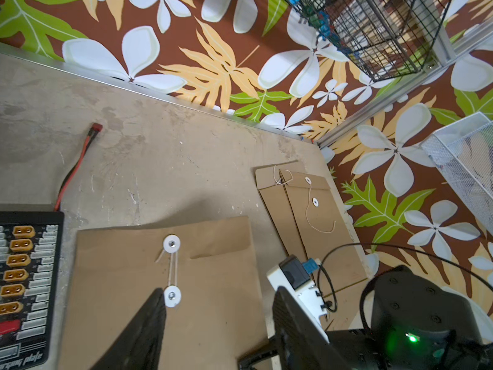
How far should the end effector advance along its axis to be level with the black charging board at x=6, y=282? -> Approximately 79mm
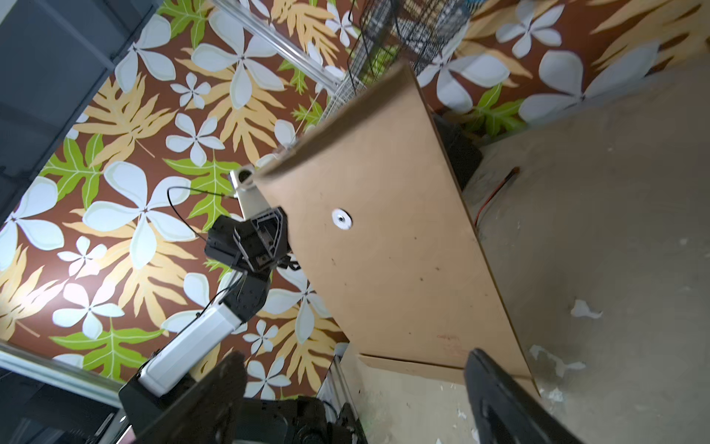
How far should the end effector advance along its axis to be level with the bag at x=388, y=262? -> Approximately 147mm
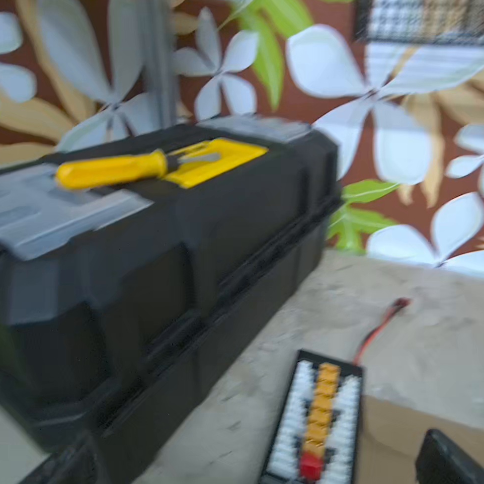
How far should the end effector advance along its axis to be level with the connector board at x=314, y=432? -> Approximately 116mm
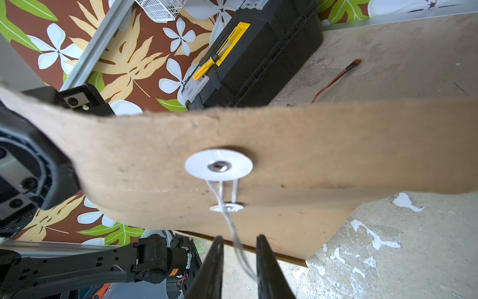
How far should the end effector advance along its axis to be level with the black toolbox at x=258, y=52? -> Approximately 407mm
